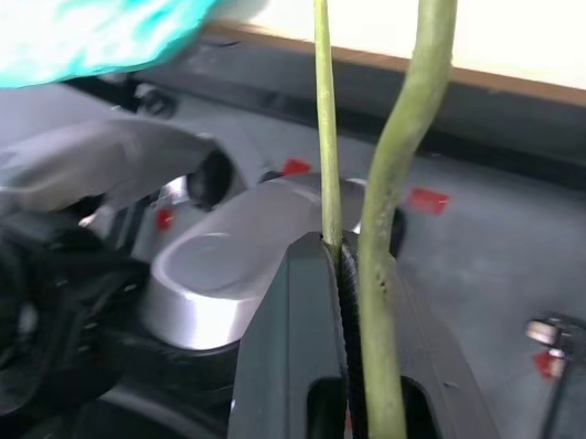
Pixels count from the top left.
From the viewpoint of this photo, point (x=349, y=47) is 0.175 m away.
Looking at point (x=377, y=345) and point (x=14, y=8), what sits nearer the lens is point (x=377, y=345).
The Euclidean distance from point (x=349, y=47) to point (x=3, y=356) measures 0.268 m.
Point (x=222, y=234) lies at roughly 0.321 m from the camera.
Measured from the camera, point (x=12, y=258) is 0.272 m away.
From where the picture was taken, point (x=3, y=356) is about 0.266 m away.
